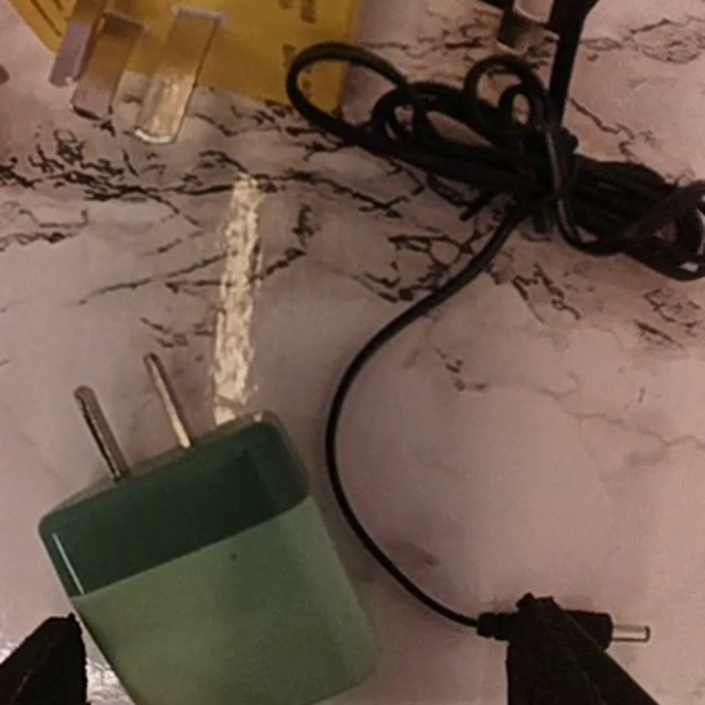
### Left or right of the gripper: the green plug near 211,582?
left

